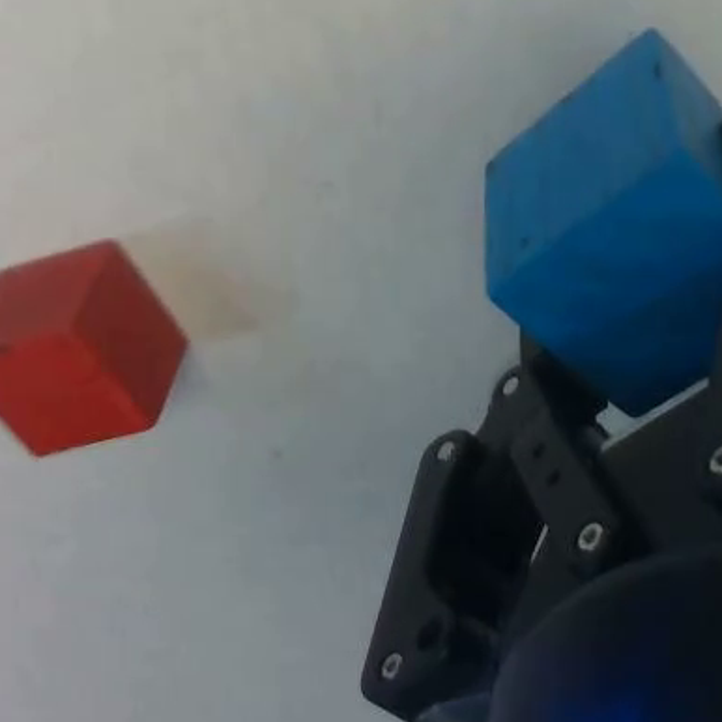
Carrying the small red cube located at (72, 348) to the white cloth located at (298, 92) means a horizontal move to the right in the frame.
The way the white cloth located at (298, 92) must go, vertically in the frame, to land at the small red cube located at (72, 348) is down.
